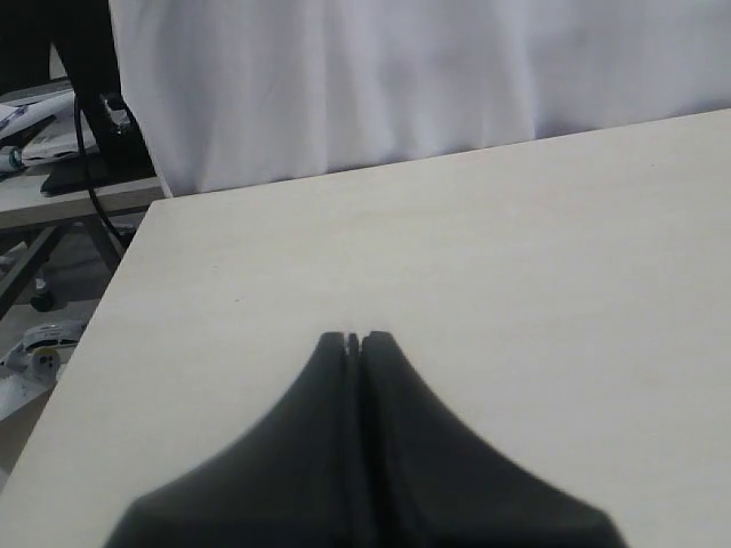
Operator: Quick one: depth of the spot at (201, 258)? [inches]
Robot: The camera is 22.2 in from the spot at (201, 258).
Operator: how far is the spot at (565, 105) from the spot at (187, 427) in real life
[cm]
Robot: It's about 54.8 cm.
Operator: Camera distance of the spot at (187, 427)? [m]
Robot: The spot at (187, 427) sits about 0.376 m away.
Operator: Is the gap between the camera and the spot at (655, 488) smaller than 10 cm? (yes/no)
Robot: no
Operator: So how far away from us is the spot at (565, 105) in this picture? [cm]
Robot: Somewhere near 67.3 cm.
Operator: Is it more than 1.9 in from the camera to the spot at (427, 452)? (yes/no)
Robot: yes
